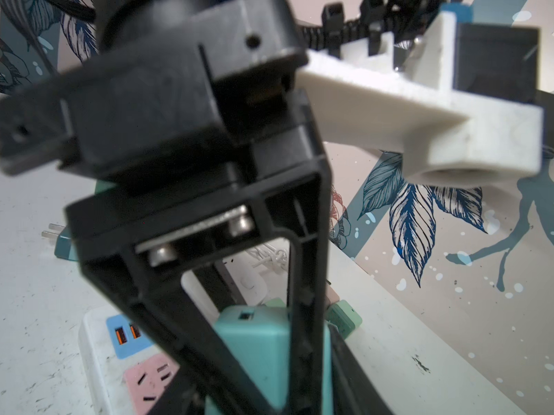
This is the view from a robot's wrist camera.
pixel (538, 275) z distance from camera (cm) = 43.7
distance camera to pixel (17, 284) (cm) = 19.7
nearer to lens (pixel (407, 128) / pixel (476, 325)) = pixel (407, 128)
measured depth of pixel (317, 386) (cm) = 6.5
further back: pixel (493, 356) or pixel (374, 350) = pixel (493, 356)
